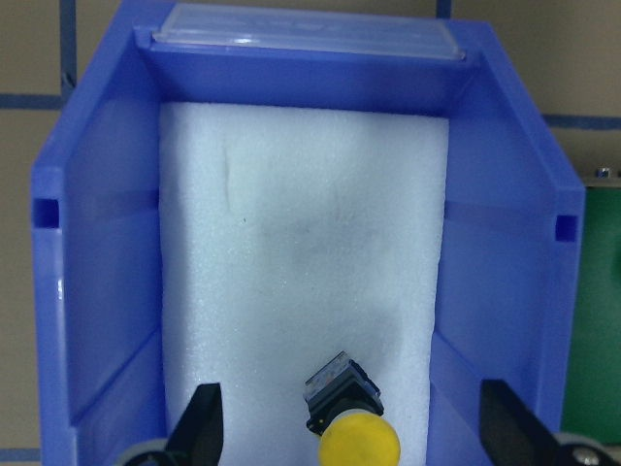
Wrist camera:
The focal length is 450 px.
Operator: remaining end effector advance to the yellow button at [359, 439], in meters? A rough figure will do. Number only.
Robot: 0.03
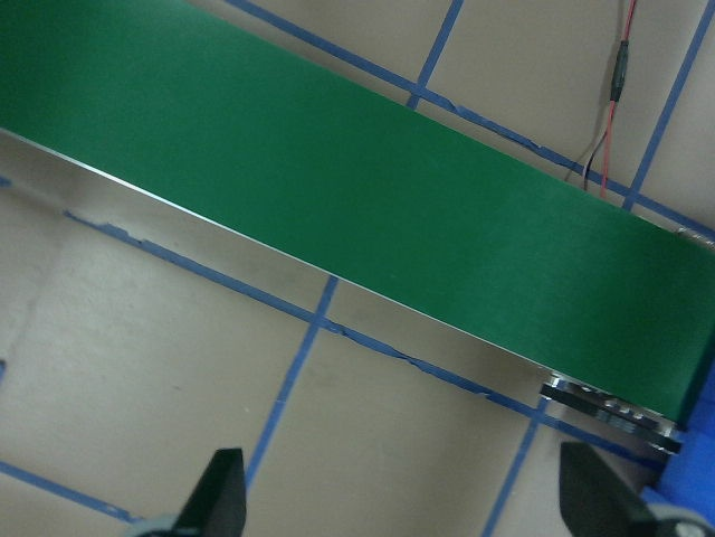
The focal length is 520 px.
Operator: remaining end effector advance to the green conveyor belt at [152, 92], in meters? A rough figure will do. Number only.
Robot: 0.26
